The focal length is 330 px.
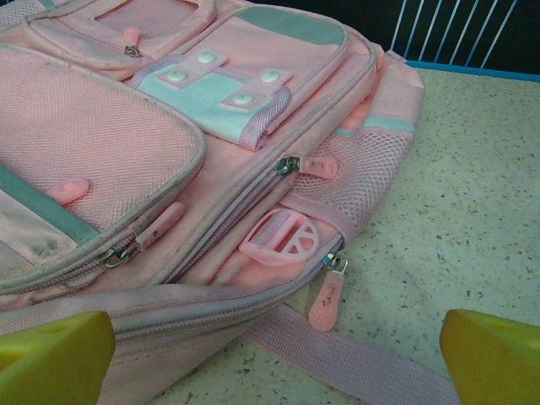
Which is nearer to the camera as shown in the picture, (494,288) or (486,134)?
(494,288)

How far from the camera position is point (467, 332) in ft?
0.268

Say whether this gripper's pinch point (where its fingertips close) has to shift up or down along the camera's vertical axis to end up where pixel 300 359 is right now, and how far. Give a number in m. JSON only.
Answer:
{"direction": "down", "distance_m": 0.040}

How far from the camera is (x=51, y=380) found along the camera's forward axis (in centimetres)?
7.1

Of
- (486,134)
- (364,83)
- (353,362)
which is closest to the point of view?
(353,362)

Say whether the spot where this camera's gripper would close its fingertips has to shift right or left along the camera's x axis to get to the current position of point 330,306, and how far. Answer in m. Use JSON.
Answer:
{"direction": "right", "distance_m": 0.029}

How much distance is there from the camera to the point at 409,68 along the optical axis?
25.3cm

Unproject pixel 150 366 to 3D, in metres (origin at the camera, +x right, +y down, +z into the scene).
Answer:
(-0.048, 0.064, 0.130)

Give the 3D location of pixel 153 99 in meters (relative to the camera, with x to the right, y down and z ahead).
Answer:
(-0.075, -0.068, 0.210)

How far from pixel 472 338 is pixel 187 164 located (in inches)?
5.59

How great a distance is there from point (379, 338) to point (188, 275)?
0.334 feet

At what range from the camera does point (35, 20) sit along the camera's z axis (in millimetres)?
283

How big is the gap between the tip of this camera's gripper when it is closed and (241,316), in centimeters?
5.3

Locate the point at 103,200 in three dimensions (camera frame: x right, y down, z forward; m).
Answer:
(-0.081, -0.003, 0.158)

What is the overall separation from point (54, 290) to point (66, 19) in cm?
27.2

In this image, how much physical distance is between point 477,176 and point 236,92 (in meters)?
0.193

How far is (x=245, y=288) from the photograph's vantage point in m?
0.155

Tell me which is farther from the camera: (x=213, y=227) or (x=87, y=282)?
(x=213, y=227)

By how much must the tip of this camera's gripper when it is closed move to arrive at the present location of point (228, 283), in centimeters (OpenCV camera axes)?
(-2.2, 0.3, 6.8)

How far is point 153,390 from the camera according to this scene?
0.450 ft

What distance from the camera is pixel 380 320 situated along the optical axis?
0.175m

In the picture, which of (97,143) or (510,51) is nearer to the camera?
(97,143)

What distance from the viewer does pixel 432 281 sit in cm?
19.1

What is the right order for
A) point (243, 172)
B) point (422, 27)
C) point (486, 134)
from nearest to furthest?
point (243, 172), point (486, 134), point (422, 27)

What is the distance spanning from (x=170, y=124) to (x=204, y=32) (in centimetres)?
14.0

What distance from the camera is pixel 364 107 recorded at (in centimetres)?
25.3

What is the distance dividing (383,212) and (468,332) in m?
0.149
